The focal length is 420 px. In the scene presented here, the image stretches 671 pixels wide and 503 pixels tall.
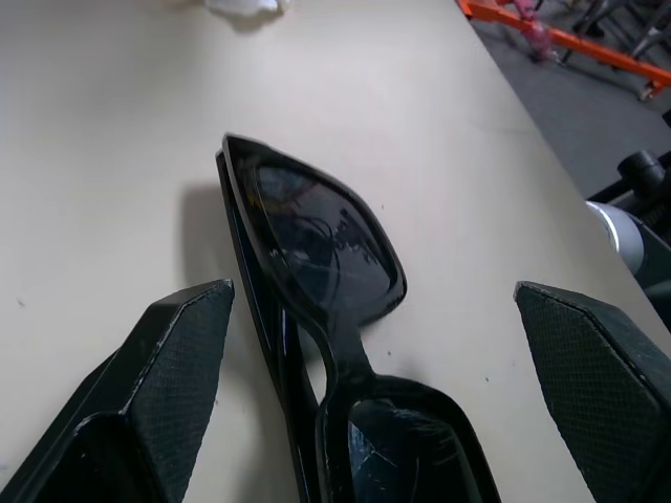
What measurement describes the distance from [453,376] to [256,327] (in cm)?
6.0

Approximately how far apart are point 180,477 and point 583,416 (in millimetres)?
72

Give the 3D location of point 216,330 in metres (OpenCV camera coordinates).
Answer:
(-0.026, 0.017, 0.090)

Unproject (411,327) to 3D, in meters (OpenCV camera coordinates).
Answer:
(0.023, 0.024, 0.129)

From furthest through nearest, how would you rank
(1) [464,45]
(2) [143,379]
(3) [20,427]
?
(1) [464,45] → (3) [20,427] → (2) [143,379]

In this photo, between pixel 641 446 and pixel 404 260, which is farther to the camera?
pixel 404 260

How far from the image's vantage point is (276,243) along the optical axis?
0.112 m

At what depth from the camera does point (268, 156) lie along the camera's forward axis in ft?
0.431

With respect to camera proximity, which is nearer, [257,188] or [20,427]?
[20,427]

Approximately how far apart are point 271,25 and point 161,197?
0.116 meters

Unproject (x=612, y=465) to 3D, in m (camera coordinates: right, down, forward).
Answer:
(0.045, 0.035, 0.066)

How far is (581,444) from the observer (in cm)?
7.6

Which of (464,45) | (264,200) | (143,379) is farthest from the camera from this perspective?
(464,45)

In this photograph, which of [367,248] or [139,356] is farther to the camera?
[367,248]

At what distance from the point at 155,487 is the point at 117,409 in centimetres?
1.6

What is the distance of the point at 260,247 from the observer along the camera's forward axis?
0.111 metres

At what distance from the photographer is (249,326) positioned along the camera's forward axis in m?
0.116

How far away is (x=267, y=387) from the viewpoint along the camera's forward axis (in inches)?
4.28

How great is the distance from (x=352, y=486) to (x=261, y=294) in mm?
54

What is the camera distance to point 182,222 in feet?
0.421

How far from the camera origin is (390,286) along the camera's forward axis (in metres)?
0.128

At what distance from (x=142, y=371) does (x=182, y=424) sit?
15 mm

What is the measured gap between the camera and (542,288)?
0.093 meters
